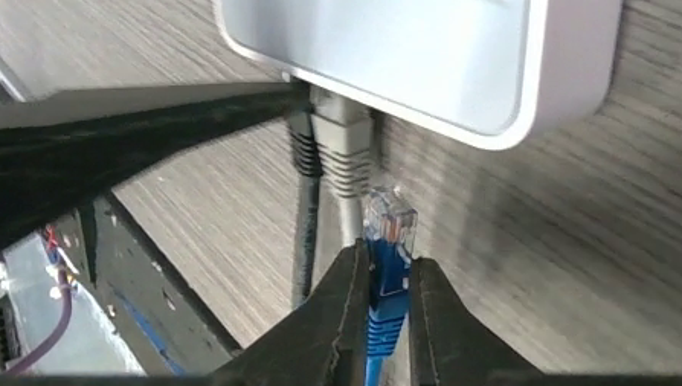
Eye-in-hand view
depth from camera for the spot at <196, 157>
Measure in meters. 0.272 m.
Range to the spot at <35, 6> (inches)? 15.6 in.
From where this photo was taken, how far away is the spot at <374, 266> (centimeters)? 14.0 cm.
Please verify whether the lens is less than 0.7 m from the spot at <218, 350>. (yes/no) Yes.
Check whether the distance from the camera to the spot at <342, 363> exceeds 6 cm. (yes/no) Yes.
